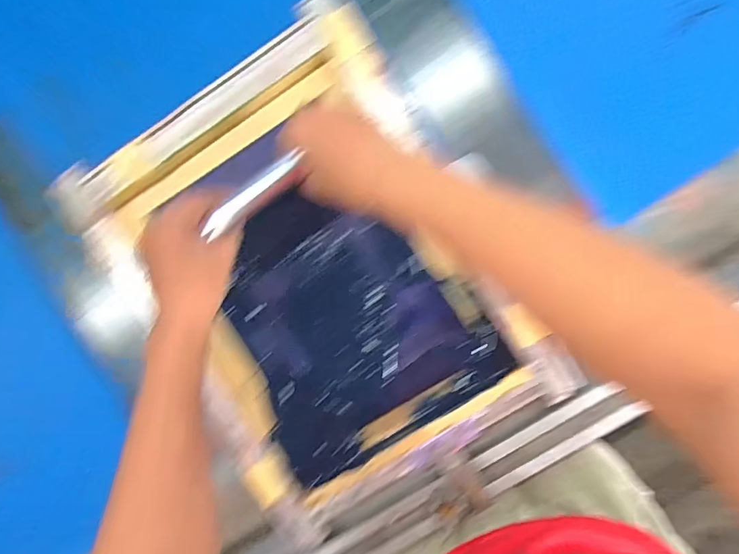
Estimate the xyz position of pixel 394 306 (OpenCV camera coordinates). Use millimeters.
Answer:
(30, 35, 525)

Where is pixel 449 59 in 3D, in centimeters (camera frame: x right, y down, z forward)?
(8.9, -23.9, 51.4)

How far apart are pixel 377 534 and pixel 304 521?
0.086 m

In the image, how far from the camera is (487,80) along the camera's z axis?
510 mm

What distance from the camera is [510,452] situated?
1.622 ft

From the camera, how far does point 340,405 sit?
0.525 meters

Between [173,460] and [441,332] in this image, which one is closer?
[173,460]

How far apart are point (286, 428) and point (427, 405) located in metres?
0.166

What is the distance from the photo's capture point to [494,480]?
0.493 meters

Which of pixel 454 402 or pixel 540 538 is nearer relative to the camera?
pixel 540 538

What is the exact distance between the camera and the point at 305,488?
518mm

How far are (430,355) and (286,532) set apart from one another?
26.6 centimetres

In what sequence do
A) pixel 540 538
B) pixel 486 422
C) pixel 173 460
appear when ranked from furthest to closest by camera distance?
pixel 486 422
pixel 540 538
pixel 173 460

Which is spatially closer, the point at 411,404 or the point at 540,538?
the point at 540,538

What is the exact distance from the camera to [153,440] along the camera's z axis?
32.8cm

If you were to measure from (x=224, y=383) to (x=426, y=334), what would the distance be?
0.789 feet

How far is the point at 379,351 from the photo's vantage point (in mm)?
526

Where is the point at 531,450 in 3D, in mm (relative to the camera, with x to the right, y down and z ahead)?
(181, 193, 495)

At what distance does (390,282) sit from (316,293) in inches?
3.38

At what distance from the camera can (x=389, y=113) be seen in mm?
494

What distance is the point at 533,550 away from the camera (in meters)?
0.350

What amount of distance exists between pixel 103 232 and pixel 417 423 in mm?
405

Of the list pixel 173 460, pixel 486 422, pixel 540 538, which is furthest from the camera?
pixel 486 422
